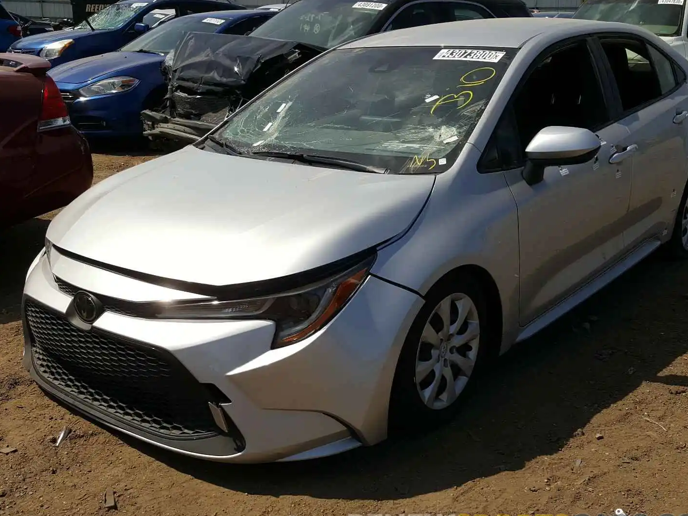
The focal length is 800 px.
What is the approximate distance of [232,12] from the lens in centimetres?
1039

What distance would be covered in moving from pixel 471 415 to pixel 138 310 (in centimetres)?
151

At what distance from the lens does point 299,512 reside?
9.27ft

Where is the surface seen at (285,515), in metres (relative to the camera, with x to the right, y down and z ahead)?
(-0.21, 0.91, 2.81)

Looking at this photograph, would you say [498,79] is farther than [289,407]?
Yes

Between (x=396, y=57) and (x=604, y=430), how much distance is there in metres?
2.08

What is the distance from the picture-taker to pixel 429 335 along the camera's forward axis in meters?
3.08

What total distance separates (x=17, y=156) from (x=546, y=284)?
3.25 metres

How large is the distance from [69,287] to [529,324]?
204cm

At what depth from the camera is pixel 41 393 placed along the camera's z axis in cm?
370

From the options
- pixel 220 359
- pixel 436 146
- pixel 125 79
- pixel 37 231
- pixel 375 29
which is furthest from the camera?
pixel 125 79

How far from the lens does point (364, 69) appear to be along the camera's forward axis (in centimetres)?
416

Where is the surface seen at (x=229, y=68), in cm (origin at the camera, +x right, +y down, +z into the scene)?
(-106, -176, 744)

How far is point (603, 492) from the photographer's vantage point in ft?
9.56

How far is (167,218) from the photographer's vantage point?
3.15 metres

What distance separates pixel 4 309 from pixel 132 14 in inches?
331

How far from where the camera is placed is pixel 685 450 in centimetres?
319

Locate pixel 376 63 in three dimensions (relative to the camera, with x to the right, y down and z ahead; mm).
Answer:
(167, -1005, 4143)

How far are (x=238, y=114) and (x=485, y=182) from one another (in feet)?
5.43

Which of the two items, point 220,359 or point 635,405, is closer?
point 220,359

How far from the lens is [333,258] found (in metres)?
2.83

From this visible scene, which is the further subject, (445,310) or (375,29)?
(375,29)

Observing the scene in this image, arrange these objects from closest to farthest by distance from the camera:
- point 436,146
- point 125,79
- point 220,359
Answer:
point 220,359 < point 436,146 < point 125,79
